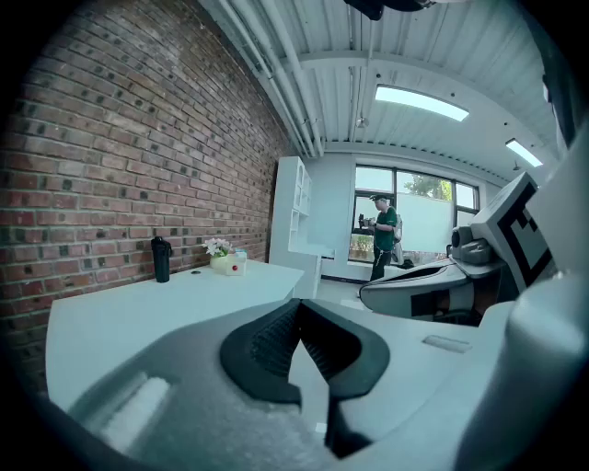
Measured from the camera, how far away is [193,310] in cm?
38.9

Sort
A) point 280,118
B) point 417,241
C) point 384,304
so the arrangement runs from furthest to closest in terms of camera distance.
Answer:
1. point 417,241
2. point 280,118
3. point 384,304

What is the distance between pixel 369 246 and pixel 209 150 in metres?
2.956

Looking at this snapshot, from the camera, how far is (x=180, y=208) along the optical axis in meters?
0.637

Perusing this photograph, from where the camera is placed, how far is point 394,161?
225.4cm

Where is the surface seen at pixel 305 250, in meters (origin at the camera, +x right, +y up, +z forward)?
(0.110, -0.213, 1.746)

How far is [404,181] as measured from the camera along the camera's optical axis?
2.506 m

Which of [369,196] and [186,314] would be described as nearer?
[186,314]

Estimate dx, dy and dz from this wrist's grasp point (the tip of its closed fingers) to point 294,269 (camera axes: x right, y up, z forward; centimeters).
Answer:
(-1.8, -21.0, 88.1)

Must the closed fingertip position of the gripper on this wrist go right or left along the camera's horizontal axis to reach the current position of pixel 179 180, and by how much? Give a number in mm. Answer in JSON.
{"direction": "left", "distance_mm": 642}

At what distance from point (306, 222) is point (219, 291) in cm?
198.1

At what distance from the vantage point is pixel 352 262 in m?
2.675

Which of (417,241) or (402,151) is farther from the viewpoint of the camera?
(417,241)

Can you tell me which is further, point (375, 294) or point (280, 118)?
point (280, 118)

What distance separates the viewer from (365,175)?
8.794 feet

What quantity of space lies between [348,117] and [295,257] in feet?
7.597

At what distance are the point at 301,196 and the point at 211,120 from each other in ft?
4.330

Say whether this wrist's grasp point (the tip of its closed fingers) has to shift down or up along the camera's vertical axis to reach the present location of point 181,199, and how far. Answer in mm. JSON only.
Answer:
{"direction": "up", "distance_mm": 247}

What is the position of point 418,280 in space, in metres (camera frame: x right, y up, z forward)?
(0.104, -0.040, 0.093)

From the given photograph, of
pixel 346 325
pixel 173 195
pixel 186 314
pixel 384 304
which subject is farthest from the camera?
pixel 173 195

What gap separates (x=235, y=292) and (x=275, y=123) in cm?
186.1

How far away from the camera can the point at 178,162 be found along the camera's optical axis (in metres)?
0.561

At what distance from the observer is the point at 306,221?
238.8 centimetres

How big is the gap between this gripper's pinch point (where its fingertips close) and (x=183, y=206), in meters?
0.865

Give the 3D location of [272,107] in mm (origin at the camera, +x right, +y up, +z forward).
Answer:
(-281, 1519, 1309)

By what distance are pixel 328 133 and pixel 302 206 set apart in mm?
1616

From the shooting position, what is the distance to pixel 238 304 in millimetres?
487
